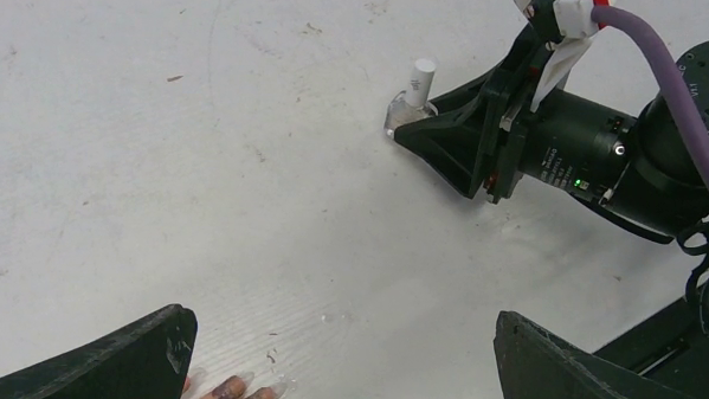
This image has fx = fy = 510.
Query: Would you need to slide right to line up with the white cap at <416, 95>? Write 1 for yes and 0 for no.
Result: 1
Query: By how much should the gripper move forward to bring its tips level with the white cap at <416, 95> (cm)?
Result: 24.4
